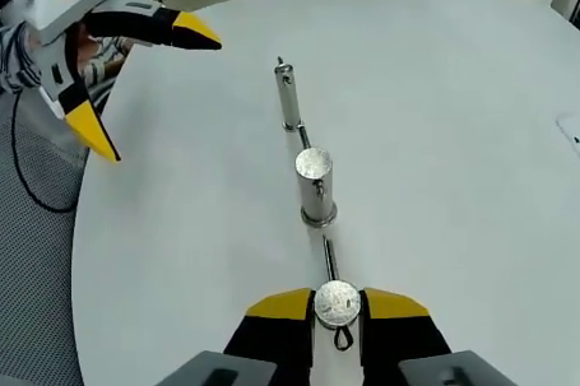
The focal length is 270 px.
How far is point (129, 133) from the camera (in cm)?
24.6
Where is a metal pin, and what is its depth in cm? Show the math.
Pixel: (312, 162)
Endpoints: (300, 188), (332, 185)
Span in the image = sqrt((332 - 300)^2 + (188 - 185)^2) = 32 px
Real span ≈ 1.8 cm
Distance = focal length * real span / span in the image = 270 * 1.8 / 32 = 15.2 cm
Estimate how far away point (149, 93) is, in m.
0.281
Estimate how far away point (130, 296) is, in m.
0.156
